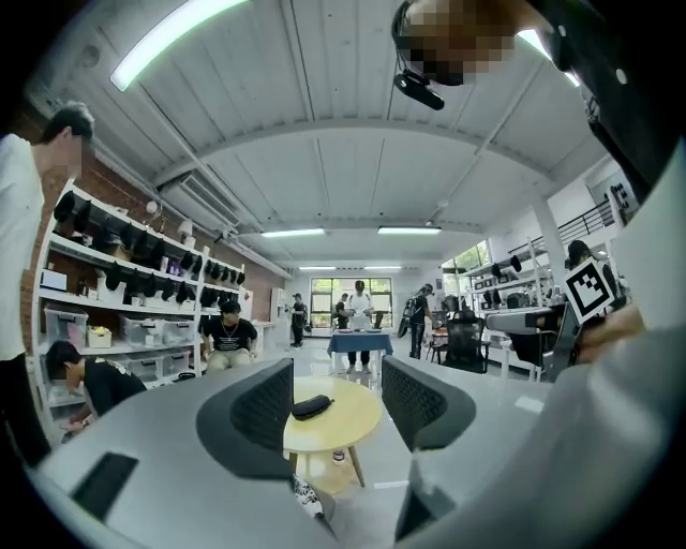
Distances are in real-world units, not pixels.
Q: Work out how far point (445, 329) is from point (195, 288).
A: Approx. 15.0 feet.
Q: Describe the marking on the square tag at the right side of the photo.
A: It has a blocky black-and-white pattern like a fiducial marker.
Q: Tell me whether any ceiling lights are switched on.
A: Yes, several ceiling lights are glowing.
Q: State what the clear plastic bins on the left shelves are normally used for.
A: They are normally used for storing and organising items.
